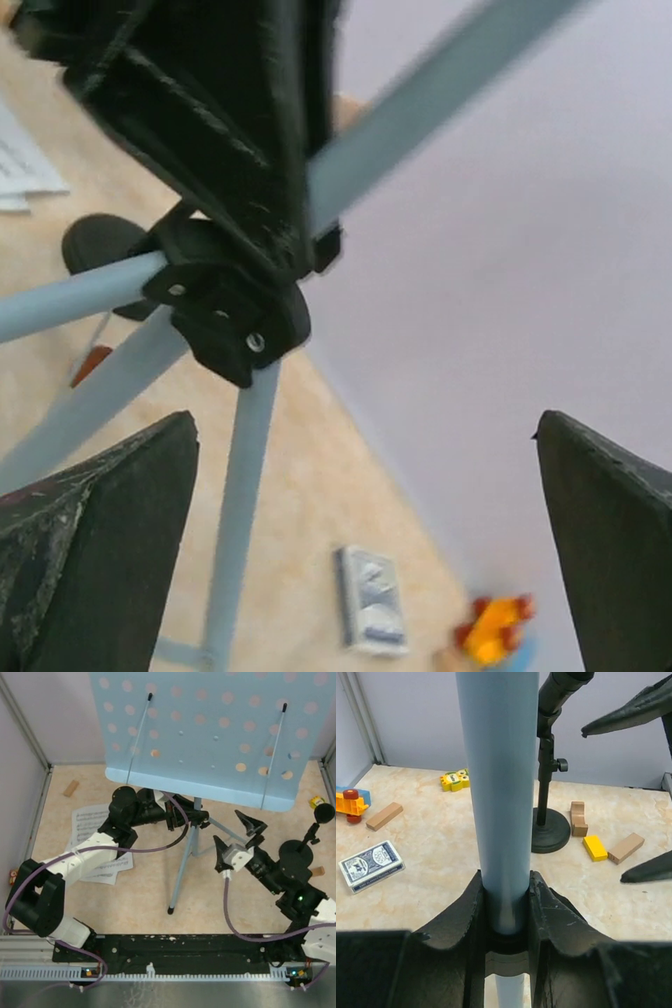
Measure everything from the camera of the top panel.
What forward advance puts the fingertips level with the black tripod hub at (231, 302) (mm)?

Around 52 mm forward.

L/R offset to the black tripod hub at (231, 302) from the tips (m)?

Around 0.04 m to the left.

